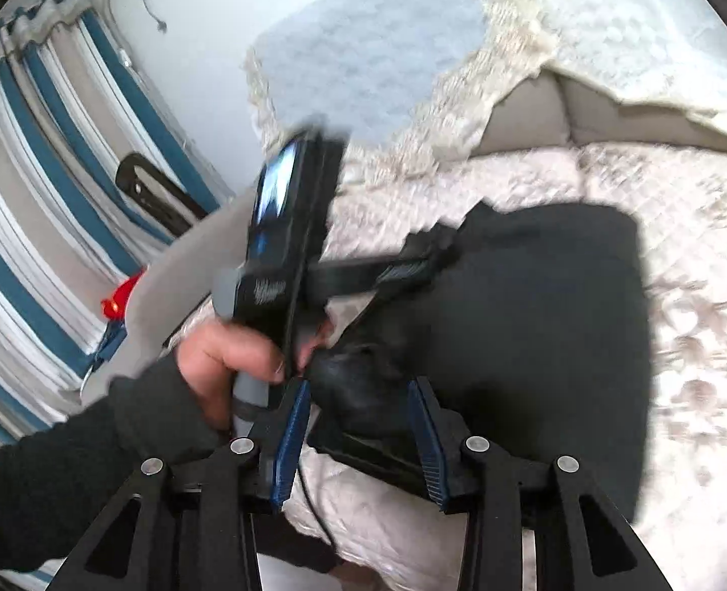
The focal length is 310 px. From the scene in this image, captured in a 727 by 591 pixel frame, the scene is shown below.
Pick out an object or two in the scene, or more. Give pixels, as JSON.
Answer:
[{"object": "jacket", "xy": [535, 322]}]

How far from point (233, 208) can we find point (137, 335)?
38.7 cm

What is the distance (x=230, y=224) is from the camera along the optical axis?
0.693 metres

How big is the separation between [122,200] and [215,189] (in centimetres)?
50.7

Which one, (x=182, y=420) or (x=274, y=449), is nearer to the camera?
(x=274, y=449)

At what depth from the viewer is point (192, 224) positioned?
100.0cm

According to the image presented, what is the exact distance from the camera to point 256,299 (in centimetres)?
15.0

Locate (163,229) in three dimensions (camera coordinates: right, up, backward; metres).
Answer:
(-0.878, 0.303, -1.143)

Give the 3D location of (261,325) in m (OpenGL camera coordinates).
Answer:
(-0.057, -0.017, -0.168)

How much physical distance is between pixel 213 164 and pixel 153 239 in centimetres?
51.4

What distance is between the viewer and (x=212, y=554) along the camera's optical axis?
3.8 centimetres

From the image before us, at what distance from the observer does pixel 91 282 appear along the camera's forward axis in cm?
94.4

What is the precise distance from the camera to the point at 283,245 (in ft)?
0.518

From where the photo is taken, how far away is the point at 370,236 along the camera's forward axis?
0.457 metres

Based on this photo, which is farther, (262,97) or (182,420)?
(262,97)

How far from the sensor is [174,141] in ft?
3.802

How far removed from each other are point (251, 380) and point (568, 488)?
17.8cm

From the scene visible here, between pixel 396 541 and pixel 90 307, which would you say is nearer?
pixel 396 541
